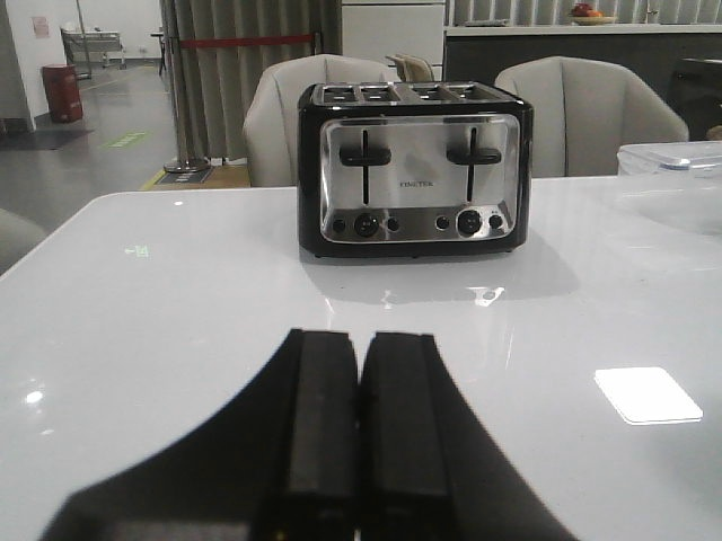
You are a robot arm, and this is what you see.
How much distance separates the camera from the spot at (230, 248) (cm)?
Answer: 68.1cm
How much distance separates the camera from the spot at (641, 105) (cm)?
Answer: 144.2cm
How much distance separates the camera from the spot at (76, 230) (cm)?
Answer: 74.2cm
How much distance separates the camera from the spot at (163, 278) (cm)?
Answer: 60.2cm
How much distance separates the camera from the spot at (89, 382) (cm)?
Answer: 43.1cm
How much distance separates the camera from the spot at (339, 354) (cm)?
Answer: 10.6cm
